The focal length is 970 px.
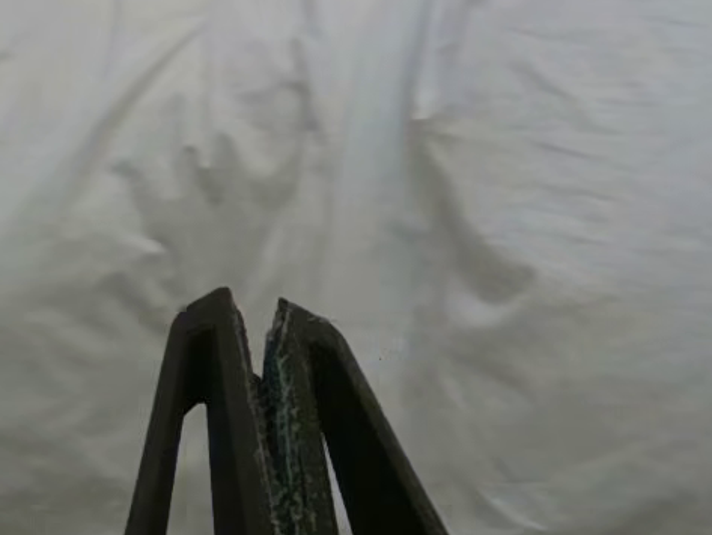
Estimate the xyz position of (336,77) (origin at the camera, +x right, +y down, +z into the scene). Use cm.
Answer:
(-1.4, -10.6, 57.2)

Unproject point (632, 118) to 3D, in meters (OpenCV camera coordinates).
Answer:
(0.132, -0.071, 0.519)

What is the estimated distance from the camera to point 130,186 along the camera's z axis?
1.898 ft

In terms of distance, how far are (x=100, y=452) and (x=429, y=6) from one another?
33.7cm

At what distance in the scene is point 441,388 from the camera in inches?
21.51

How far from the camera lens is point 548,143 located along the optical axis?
51.4 centimetres

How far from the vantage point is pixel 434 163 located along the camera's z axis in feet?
1.729

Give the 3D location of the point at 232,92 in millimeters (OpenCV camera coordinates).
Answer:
(-74, -101, 582)

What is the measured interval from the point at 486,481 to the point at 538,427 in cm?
4.3

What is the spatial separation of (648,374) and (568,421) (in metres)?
0.045

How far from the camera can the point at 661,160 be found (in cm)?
51.7

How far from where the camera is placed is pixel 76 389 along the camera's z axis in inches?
23.59

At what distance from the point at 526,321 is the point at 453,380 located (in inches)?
2.16

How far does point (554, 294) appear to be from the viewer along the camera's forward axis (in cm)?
50.7

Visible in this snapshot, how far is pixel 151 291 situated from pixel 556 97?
0.254m

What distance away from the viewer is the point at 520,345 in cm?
51.7

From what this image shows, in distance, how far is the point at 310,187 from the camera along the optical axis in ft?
1.874
